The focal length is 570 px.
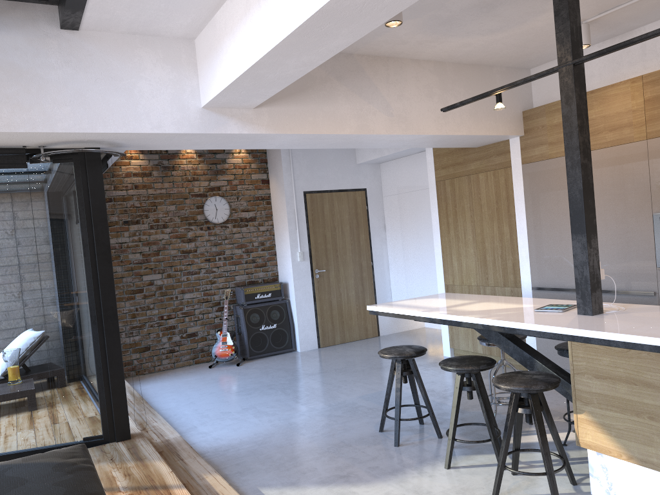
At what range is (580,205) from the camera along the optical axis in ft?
10.6

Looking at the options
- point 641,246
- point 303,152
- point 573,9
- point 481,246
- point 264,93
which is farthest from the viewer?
point 303,152

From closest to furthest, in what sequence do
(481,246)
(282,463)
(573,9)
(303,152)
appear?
(573,9) → (282,463) → (481,246) → (303,152)

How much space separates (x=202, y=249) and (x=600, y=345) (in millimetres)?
5547

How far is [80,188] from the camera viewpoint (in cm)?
394

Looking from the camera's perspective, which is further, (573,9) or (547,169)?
(547,169)

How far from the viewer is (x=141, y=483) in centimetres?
323

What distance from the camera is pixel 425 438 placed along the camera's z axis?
4.06 metres

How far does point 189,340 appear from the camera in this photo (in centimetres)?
734

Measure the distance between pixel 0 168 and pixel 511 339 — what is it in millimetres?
3487

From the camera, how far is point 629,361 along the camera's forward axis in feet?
8.77

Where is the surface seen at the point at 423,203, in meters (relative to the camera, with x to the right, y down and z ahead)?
(1.23, -0.68, 7.48)

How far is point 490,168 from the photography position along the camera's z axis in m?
5.67

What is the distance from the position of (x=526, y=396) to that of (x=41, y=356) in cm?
315

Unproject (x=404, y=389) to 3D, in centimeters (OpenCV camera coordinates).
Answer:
(70, 125, 535)

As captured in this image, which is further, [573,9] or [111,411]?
[111,411]

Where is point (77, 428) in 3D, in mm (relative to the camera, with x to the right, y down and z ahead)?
(-1752, 1194, 3969)

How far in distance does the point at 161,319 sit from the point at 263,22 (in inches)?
201

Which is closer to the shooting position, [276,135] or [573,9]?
[573,9]

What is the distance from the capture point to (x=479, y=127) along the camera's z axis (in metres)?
5.00

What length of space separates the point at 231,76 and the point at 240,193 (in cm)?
449

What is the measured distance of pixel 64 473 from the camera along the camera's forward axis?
248 centimetres

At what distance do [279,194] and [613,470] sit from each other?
5.56m
